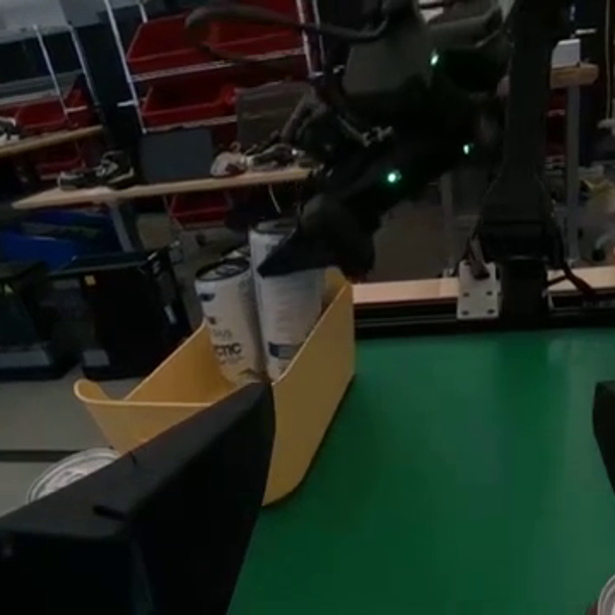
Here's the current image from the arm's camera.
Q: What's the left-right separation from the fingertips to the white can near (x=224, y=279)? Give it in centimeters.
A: For the fingers to line up with the white can near (x=224, y=279), the hand should shift 15.5 centimeters to the left.
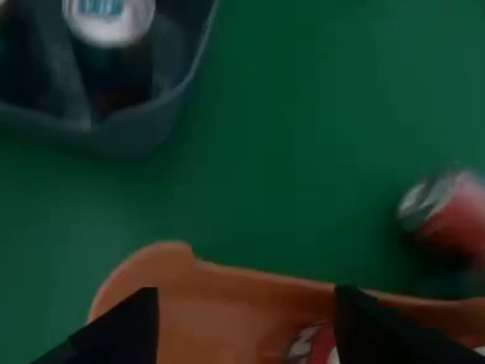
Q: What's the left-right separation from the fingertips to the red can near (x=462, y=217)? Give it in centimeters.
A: For the fingers to line up with the red can near (x=462, y=217), the hand should shift 19.5 centimeters to the right.
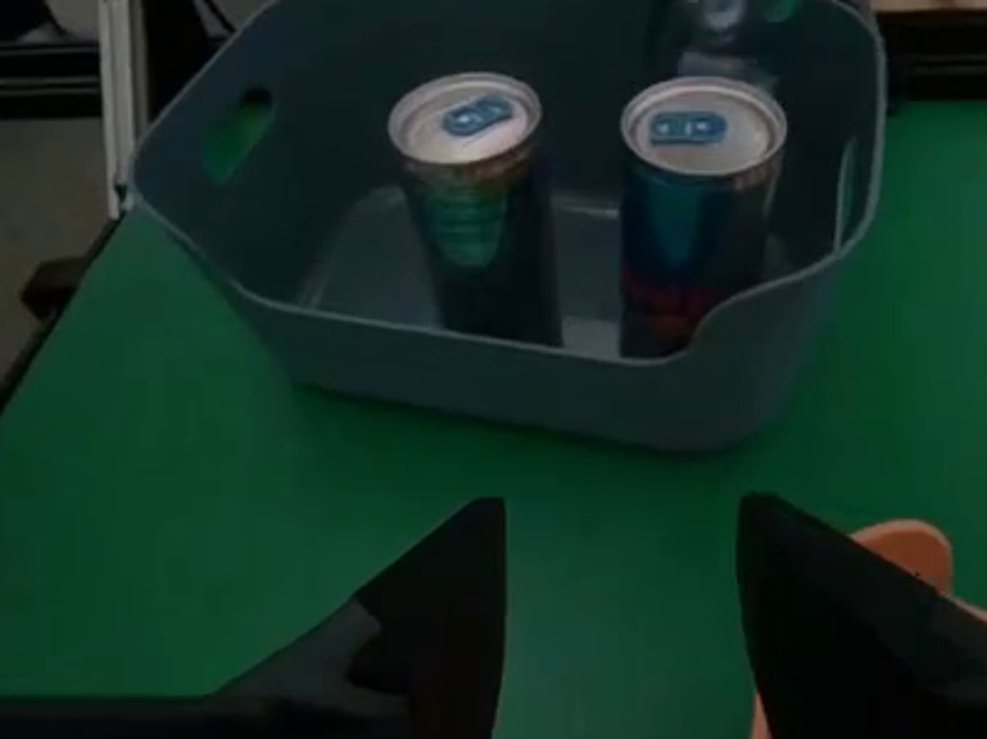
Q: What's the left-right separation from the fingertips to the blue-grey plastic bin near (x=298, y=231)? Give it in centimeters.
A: For the fingers to line up with the blue-grey plastic bin near (x=298, y=231), the hand should shift 12.7 centimeters to the left.
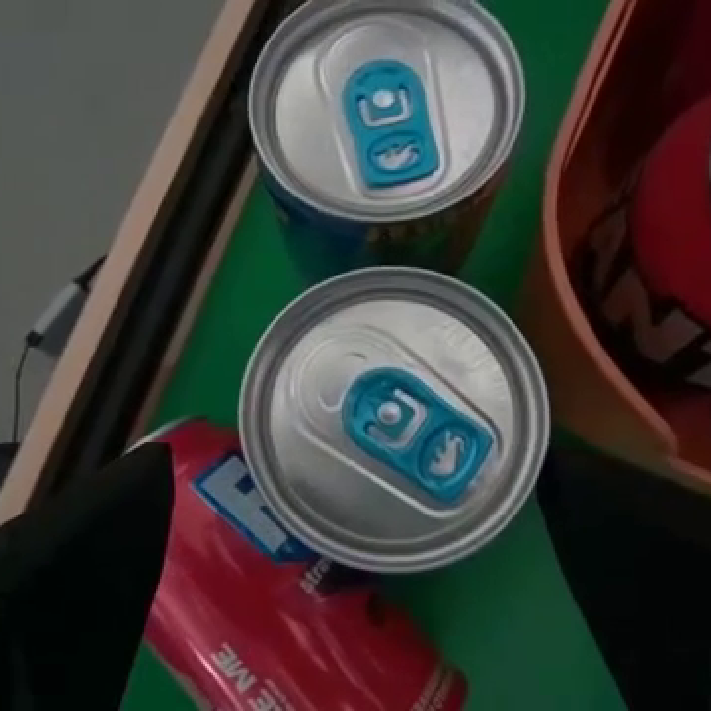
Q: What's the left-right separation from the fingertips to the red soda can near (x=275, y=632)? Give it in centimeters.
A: For the fingers to line up with the red soda can near (x=275, y=632), the hand should shift 1.4 centimeters to the left.
